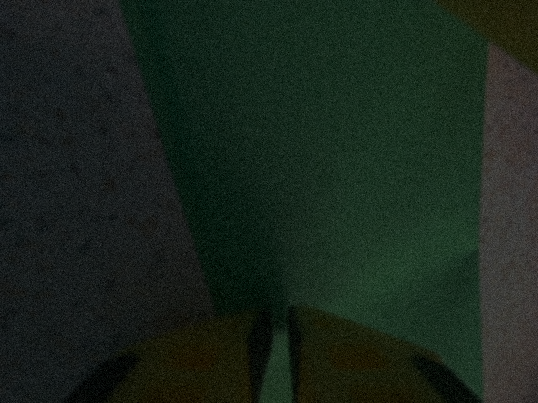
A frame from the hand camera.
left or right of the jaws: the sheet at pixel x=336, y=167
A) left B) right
B) right
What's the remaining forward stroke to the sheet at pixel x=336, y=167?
1.2 cm
